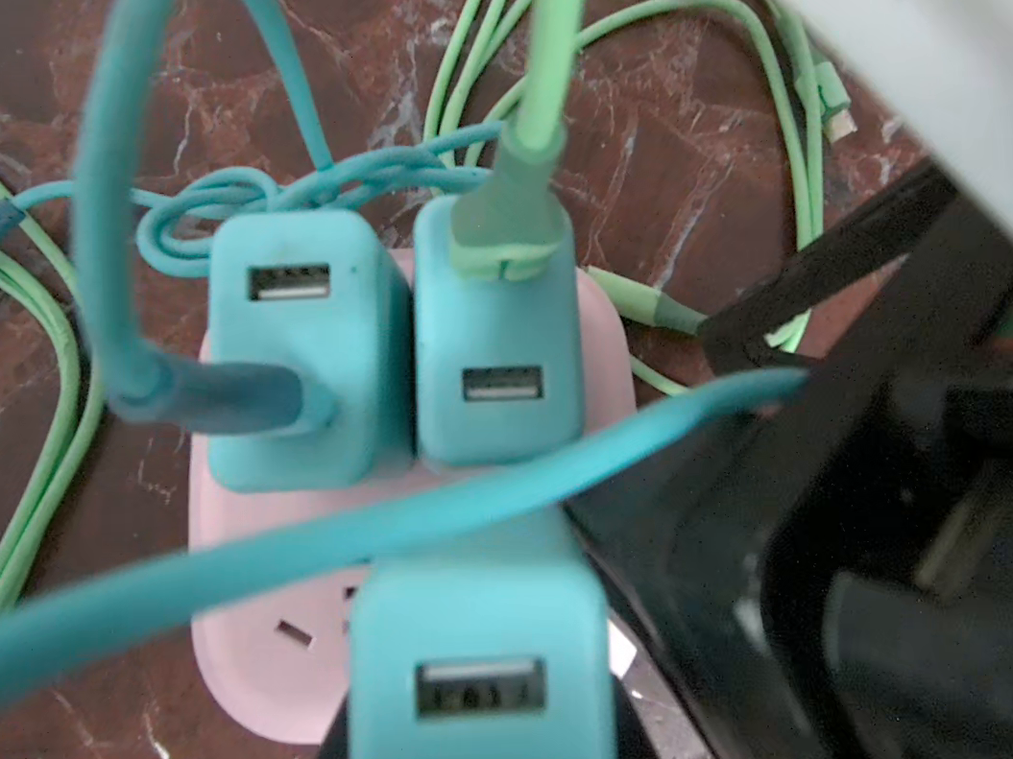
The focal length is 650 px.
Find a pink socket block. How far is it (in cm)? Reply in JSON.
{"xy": [267, 643], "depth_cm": 13.2}
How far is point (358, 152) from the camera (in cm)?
18.2
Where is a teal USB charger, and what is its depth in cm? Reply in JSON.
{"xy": [305, 283], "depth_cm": 9.8}
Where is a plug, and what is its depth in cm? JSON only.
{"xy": [497, 359], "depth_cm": 9.7}
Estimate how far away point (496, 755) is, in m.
0.060
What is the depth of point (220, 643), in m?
0.132
